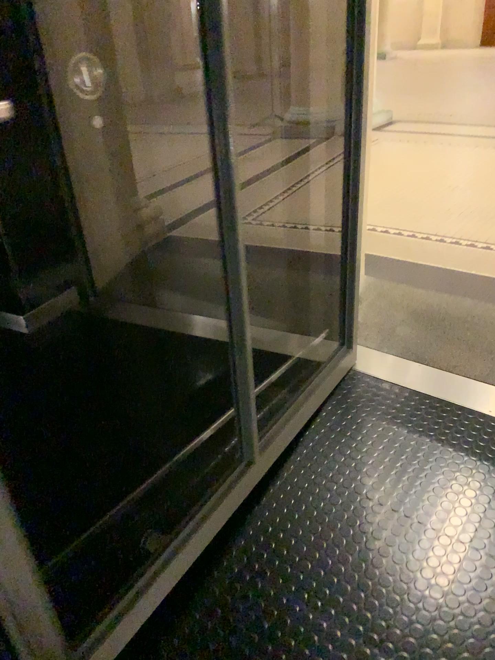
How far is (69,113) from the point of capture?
0.99 m

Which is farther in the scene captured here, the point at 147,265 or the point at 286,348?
the point at 286,348

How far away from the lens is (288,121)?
57.2 inches

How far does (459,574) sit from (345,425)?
0.56 metres

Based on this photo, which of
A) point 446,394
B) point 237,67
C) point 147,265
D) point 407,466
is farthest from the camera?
point 446,394

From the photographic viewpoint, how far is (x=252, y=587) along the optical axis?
1.28 meters

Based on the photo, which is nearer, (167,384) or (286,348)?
(167,384)

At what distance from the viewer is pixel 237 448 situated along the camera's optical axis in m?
1.46

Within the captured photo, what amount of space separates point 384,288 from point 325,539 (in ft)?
4.78

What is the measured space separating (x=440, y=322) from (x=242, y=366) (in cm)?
121

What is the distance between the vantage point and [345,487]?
4.96 feet

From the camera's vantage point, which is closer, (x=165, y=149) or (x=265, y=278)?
(x=165, y=149)

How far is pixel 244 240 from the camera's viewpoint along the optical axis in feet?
4.60

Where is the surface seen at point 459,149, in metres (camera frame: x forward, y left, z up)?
(4.62, -1.79, 1.46)

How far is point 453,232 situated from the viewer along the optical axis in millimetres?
3121

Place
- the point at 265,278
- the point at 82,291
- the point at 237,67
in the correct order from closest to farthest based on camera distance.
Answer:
1. the point at 82,291
2. the point at 237,67
3. the point at 265,278

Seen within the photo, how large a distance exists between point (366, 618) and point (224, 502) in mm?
418

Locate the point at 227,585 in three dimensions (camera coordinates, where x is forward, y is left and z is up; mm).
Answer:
(1296, 46, -620)

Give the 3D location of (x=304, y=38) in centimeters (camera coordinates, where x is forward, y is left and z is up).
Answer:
(151, -16, 78)

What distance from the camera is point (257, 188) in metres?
1.38

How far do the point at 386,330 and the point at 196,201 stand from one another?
1.32m

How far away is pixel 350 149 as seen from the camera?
186cm

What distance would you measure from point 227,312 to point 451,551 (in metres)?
0.79
